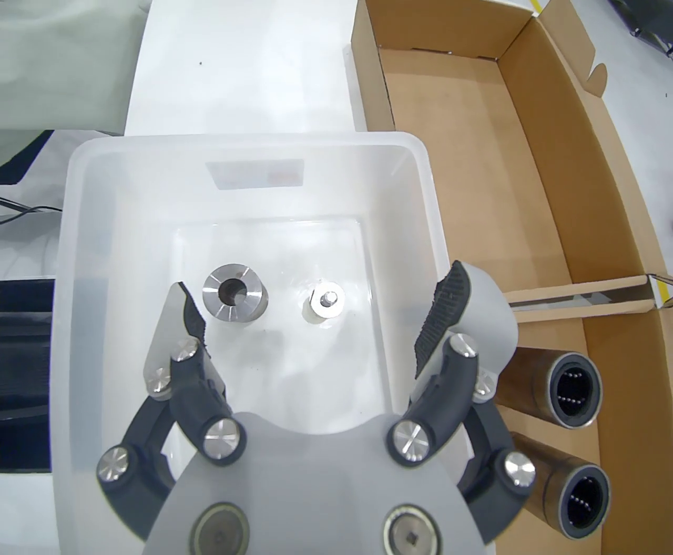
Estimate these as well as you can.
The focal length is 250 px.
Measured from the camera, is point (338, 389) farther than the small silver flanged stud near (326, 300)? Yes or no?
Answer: yes
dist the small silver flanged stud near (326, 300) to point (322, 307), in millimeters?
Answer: 11 millimeters
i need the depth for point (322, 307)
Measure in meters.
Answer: 0.173 meters
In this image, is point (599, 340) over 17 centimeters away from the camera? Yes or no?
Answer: yes
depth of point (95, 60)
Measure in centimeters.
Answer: 25.1 centimeters
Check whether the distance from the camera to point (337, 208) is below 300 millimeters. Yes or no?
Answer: yes
